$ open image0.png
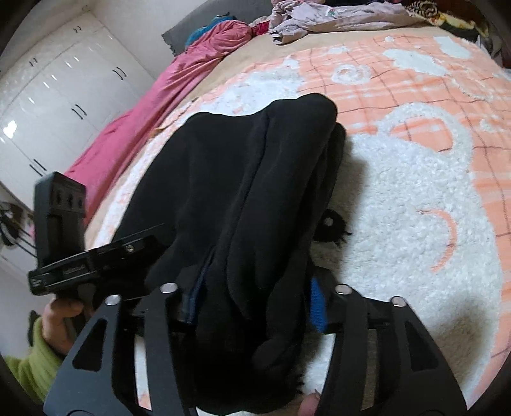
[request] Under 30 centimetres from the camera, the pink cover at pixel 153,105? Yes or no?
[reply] no
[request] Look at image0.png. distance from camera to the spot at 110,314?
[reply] Estimated at 5.3 centimetres.
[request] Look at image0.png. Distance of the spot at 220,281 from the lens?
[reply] It's 9.5 centimetres away.
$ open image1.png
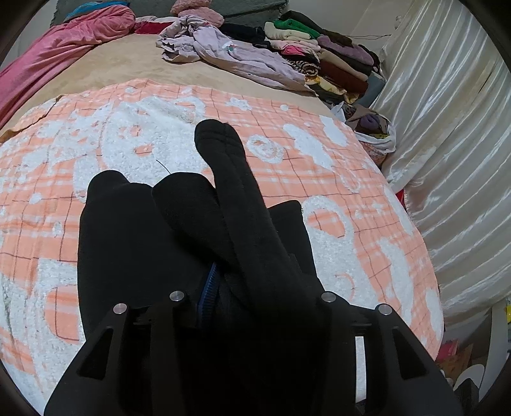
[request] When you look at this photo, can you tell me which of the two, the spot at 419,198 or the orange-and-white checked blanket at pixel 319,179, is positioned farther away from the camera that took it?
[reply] The spot at 419,198 is the farther one.
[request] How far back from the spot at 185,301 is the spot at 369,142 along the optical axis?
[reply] Looks like 107.5 centimetres.
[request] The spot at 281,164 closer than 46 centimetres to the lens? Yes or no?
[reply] yes
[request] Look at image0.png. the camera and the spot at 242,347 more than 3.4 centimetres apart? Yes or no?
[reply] yes
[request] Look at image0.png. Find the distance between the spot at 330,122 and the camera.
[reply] That's 10.4 centimetres.
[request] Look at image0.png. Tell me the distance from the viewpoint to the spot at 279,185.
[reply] I'd estimate 9.3 centimetres.
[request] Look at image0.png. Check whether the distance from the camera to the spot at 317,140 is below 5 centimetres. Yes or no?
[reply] no
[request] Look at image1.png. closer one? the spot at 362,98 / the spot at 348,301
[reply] It looks like the spot at 348,301 is nearer.
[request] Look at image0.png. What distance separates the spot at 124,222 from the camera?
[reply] I'd say 17.2 centimetres.
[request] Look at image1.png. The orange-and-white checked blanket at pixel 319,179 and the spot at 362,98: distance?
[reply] Around 162.6 centimetres.
